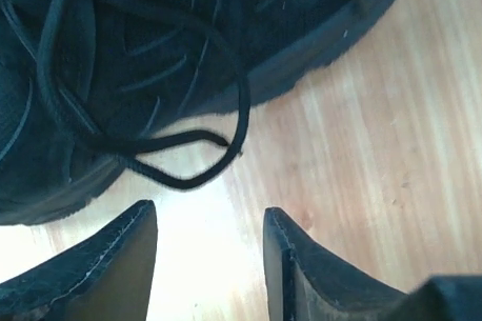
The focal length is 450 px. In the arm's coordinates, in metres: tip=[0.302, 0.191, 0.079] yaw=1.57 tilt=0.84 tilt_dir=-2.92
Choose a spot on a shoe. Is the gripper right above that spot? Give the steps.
Shoe: pixel (8, 98)
Where the gripper would land: (250, 187)
Offset right in the image ~ -0.056 m
Offset up in the image ~ 0.037 m
Image right, in the arm's axes = (cos(yaw), sin(yaw)) = (cos(1.57), sin(1.57)) = (0.001, 1.000)
Image up, in the arm's axes = (-sin(yaw), cos(yaw)) = (-1.000, 0.001)
Move = offset right * image right + offset up * image up = -0.056 * (0.001, 1.000) + 0.037 * (-1.000, 0.001) = (-0.037, -0.056) m
New position = tip + move = (0.302, 0.191) + (-0.037, -0.056) = (0.265, 0.135) m
Distance to move = sqrt((-0.037)**2 + (-0.056)**2) = 0.067 m
Lined up (within 0.02 m)? 0.067 >= 0.02, so no
